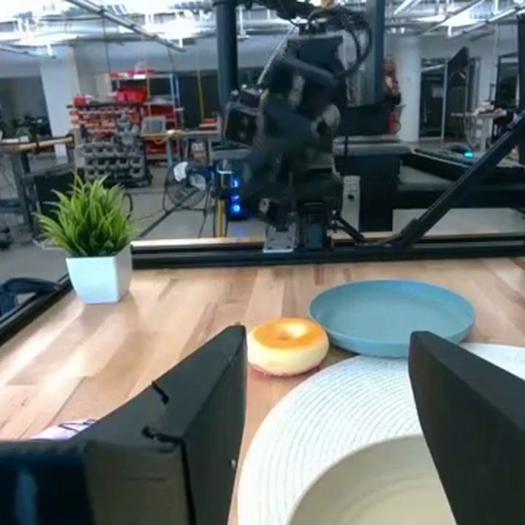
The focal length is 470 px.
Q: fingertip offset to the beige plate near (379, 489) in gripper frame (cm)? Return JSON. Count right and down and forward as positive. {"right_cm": 4.3, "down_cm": 16.6, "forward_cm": 12.4}
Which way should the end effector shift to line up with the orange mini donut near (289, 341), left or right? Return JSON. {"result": "left"}
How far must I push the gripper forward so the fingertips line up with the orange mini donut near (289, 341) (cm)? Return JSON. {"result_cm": 29.3}
